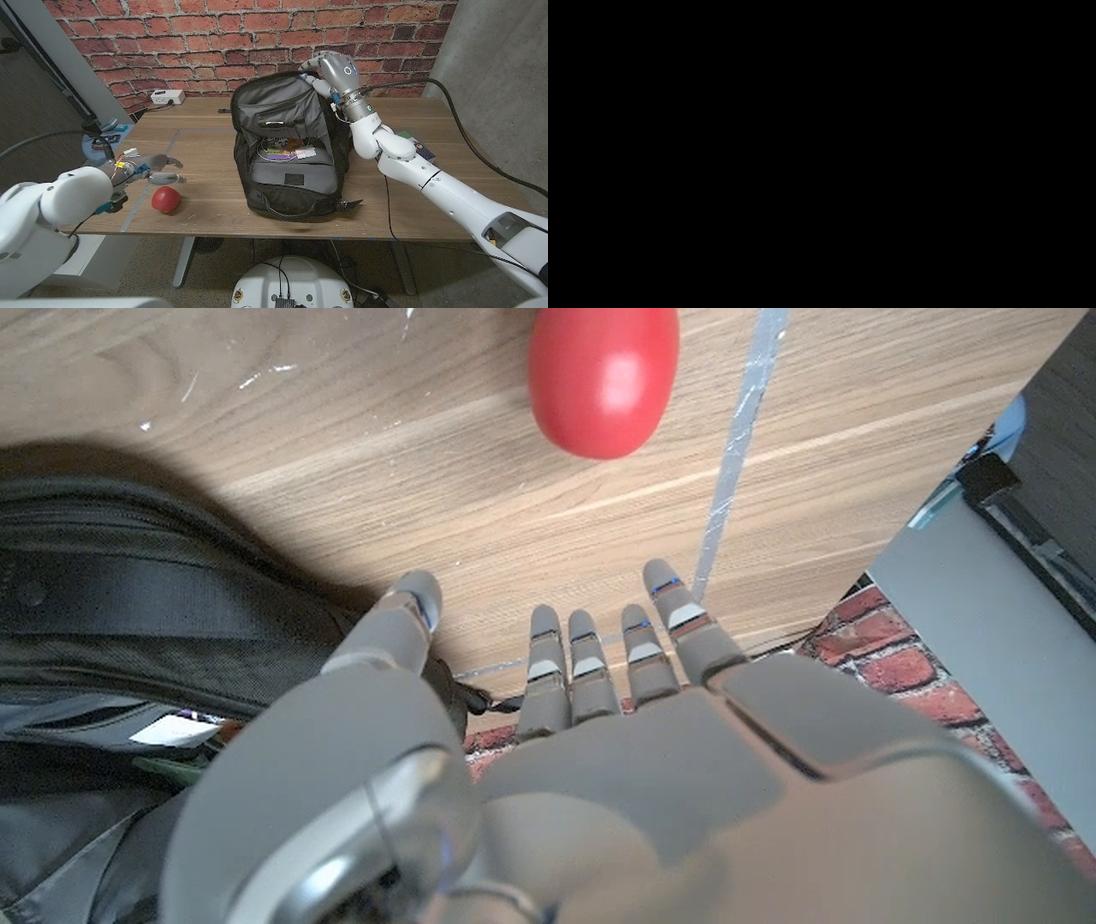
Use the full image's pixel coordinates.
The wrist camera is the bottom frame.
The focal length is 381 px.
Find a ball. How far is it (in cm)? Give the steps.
Location: (600, 379)
Endpoints: (527, 383), (672, 383)
Apparent size = 672 − 527 = 145 px
True size ≈ 6.6 cm
Depth = focal length × true size / apparent size = 381 × 6.6 / 145 = 17.3 cm
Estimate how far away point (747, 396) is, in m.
0.258
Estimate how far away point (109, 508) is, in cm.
21.6
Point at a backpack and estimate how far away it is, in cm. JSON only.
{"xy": [156, 616], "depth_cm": 21.2}
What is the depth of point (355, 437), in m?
0.241
